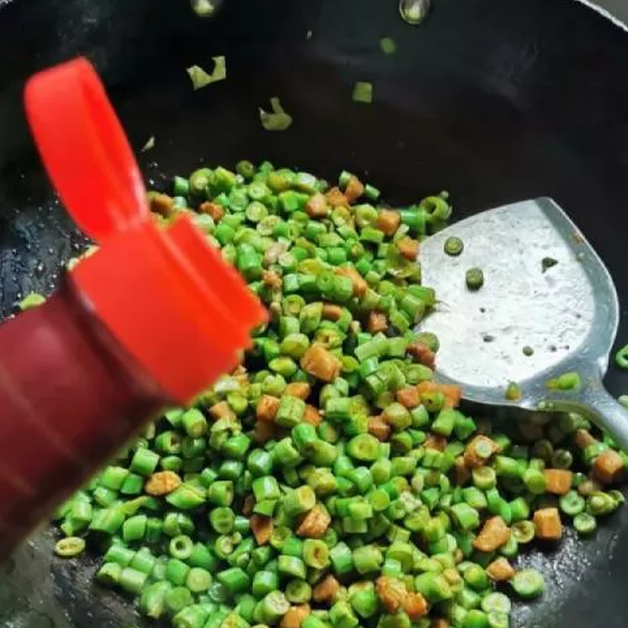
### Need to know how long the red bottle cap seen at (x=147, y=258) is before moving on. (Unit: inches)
3 in

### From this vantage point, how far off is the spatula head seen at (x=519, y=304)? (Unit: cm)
56 cm

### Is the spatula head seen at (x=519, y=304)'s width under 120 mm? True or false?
True

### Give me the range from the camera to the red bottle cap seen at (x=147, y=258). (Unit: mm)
308 mm

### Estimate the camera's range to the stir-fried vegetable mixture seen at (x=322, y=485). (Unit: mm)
511 mm

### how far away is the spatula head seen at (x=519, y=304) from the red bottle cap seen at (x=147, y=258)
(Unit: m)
0.28 m

